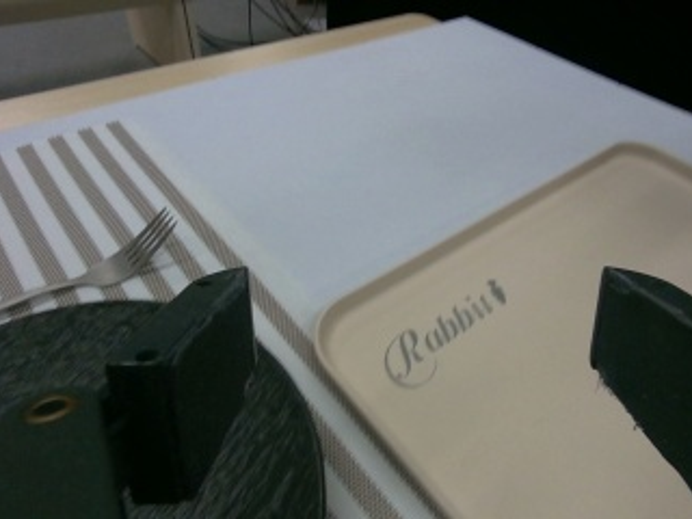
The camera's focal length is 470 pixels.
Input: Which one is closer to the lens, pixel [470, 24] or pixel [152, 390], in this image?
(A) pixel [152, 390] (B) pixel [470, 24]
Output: A
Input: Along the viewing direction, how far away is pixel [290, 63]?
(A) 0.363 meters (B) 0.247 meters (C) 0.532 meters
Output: C
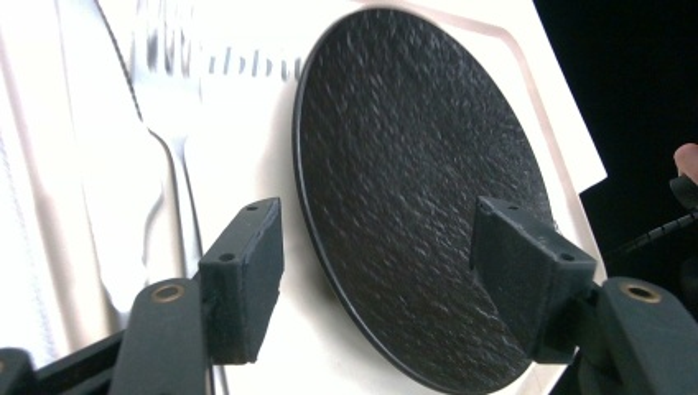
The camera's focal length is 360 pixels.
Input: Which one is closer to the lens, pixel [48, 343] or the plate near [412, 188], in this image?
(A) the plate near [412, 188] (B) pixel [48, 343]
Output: B
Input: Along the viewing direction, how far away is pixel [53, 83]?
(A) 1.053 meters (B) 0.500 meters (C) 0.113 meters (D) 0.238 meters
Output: C
